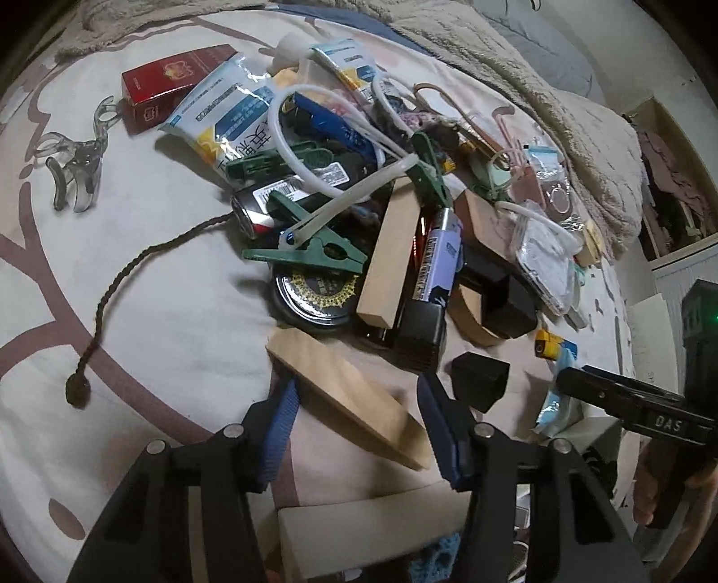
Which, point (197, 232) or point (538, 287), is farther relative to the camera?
point (538, 287)

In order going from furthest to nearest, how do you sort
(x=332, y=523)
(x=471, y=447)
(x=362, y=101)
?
(x=362, y=101) → (x=332, y=523) → (x=471, y=447)

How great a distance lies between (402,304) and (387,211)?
0.046 meters

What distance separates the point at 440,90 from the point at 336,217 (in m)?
0.175

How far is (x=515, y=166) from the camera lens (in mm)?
212

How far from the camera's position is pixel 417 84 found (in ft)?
0.564

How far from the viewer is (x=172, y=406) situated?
8.8 centimetres

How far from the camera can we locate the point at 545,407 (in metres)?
0.159

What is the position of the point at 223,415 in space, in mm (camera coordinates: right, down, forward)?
(-54, 44, 97)

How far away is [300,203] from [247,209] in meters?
0.024

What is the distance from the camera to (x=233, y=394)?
0.102 metres

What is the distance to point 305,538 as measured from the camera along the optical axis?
83mm

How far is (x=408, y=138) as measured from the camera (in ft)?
0.474

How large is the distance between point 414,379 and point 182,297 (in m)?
0.120

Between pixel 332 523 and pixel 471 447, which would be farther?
pixel 332 523

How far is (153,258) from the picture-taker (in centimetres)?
9.8

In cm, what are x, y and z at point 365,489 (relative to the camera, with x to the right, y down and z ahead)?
(0.5, 8.8, 11.2)
